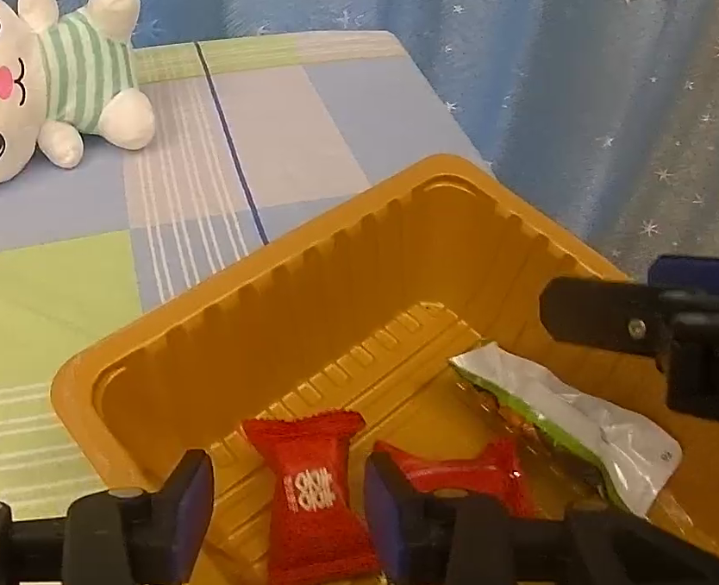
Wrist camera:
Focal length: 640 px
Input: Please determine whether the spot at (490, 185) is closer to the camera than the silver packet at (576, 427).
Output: No.
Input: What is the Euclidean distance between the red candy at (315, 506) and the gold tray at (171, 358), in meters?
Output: 0.075 m.
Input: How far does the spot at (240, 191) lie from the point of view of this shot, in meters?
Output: 0.380 m.
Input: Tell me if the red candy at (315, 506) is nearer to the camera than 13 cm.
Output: No.
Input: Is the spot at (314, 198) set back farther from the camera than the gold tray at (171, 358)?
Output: Yes.
